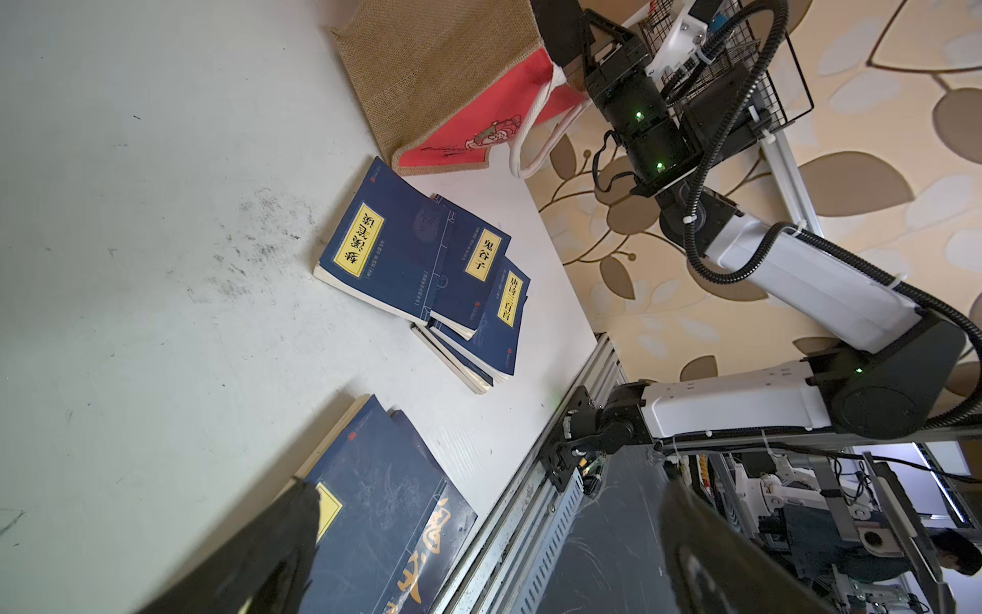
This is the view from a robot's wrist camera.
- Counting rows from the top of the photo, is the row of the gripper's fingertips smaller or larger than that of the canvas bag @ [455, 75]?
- Larger
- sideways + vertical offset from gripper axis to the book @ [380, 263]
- Left: 12.4 centimeters / down: 4.7 centimeters
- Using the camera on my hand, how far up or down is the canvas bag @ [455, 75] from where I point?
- Up: 13.1 centimeters
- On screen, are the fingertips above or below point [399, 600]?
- Above
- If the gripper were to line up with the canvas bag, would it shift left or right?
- Left
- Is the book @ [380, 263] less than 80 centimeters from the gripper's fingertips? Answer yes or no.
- Yes
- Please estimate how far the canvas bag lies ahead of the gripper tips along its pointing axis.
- Approx. 39.2 centimeters
